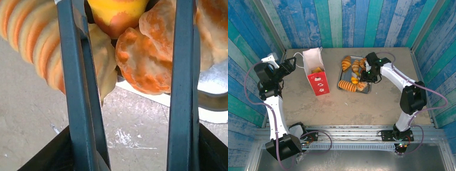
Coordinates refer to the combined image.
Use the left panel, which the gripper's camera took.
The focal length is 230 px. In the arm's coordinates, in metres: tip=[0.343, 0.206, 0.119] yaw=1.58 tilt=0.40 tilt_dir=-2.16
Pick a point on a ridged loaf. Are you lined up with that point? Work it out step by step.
Ridged loaf: at (23, 26)
Going straight down, the gripper lands at: (168, 79)
Error right in the picture ≈ -0.108 m
Error up in the picture ≈ 0.033 m
Picture right, in the arm's axes = (cos(yaw), sin(yaw)) = (cos(1.58), sin(1.58)) = (-0.009, 1.000)
Picture up, in the arm's axes = (-sin(yaw), cos(yaw)) = (-1.000, -0.009)
Move = error right × picture right + error up × picture up = -0.108 × (-0.009, 1.000) + 0.033 × (-1.000, -0.009) = (-0.032, -0.108) m
Target = tip + move = (0.343, 0.206) + (-0.032, -0.108) = (0.311, 0.098) m
Length of the move = √((-0.032)² + (-0.108)²) = 0.113 m
Lined up (within 0.02 m)? 0.113 ≥ 0.02, so no
